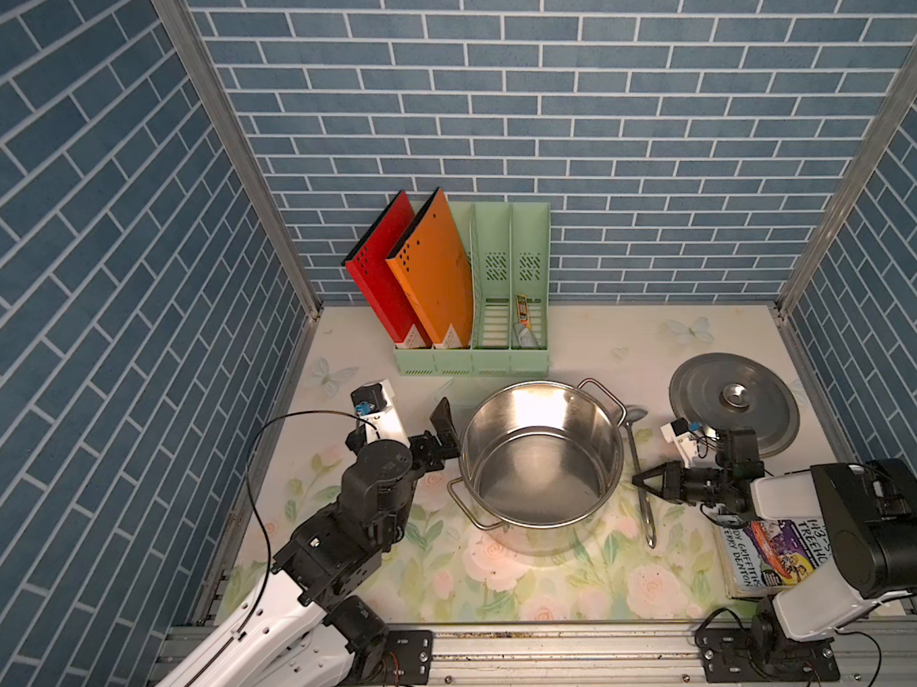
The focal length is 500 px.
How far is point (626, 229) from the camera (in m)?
1.100
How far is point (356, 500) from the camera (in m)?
0.499
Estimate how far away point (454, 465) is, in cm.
78.1
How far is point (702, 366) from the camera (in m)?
1.125
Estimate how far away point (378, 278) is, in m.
0.899
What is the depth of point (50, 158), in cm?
57.7
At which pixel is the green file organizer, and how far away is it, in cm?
(510, 248), 112.5 cm
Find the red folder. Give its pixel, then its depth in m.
(368, 260), 0.906 m
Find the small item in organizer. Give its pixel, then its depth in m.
(527, 336), 1.147 m
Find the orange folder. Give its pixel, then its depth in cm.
(431, 264), 90.9 cm
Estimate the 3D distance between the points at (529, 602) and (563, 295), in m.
0.714
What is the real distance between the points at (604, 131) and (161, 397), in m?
0.862
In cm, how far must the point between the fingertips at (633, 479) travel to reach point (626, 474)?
3.0
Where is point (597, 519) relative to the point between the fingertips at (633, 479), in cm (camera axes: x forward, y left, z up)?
-5.9, 7.4, -5.4
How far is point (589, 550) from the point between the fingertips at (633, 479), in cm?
15.1
